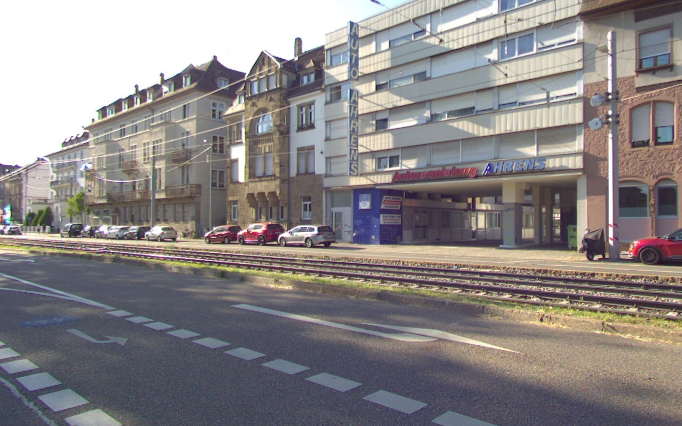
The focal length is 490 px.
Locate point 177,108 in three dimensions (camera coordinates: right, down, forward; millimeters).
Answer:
(-18162, -11342, 56208)

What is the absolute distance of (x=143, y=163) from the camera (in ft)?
205

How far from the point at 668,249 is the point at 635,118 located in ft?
25.9

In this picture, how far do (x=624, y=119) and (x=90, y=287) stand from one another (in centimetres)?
2335

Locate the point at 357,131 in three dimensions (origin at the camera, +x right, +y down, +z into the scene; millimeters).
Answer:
(1191, -5713, 35171)

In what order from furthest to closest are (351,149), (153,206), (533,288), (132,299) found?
(153,206)
(351,149)
(533,288)
(132,299)

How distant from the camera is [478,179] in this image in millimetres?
28322

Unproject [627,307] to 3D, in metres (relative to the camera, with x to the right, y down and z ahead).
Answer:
(5.40, 1.74, 8.93)

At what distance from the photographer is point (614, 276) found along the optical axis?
1284cm

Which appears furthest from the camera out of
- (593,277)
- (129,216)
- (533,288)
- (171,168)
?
(129,216)

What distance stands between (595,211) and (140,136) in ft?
180

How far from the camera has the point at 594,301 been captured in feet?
31.0

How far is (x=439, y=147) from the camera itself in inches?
1216

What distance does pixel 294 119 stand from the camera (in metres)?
41.2

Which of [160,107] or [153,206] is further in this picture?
[160,107]

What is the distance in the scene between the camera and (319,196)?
38835 millimetres

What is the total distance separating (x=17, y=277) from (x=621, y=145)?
2454 cm

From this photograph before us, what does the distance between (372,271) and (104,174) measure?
6297 centimetres

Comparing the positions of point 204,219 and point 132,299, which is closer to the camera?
point 132,299

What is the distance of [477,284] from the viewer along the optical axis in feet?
40.3

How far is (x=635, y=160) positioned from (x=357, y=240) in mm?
18977

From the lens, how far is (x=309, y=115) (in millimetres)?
40362
